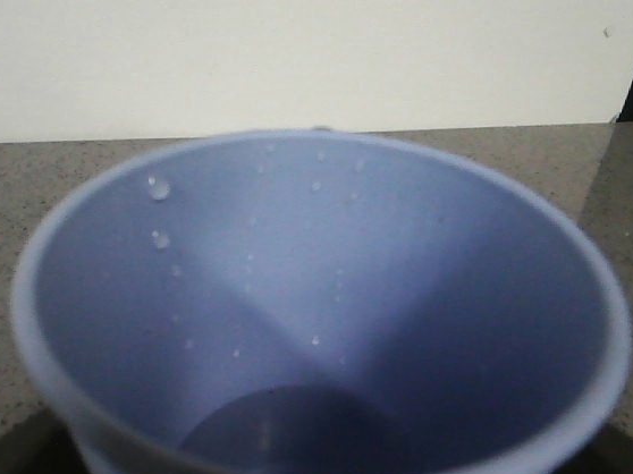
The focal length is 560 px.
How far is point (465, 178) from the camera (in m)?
0.109
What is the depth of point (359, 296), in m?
0.129
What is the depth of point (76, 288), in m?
0.094
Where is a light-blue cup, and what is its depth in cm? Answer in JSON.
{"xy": [295, 337], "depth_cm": 13.4}
